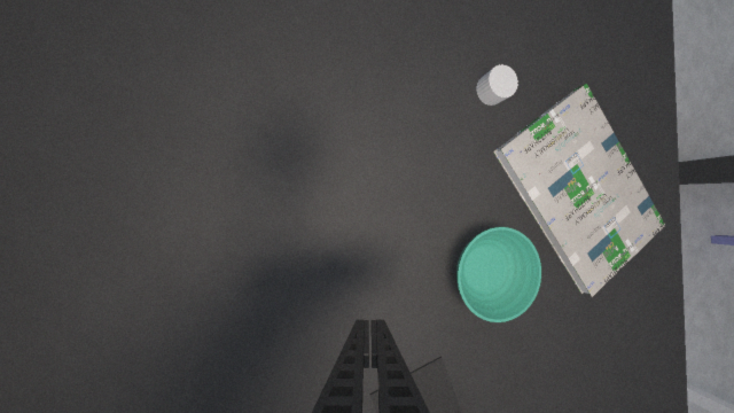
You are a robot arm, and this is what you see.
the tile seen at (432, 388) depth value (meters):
0.308
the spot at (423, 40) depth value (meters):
0.310
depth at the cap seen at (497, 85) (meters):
0.302
